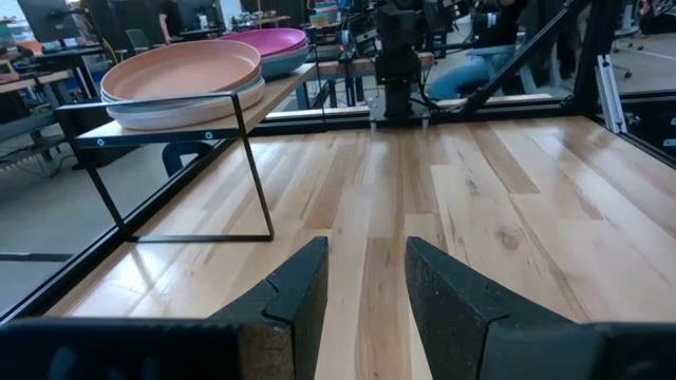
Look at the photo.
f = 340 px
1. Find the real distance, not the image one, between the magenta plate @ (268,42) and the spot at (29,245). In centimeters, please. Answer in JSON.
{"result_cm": 238.7}
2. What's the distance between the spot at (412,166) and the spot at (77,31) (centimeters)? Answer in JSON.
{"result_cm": 433.2}
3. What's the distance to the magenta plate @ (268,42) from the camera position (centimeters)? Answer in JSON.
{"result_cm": 61.3}
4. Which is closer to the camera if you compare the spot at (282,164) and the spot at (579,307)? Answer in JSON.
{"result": "spot at (579,307)"}
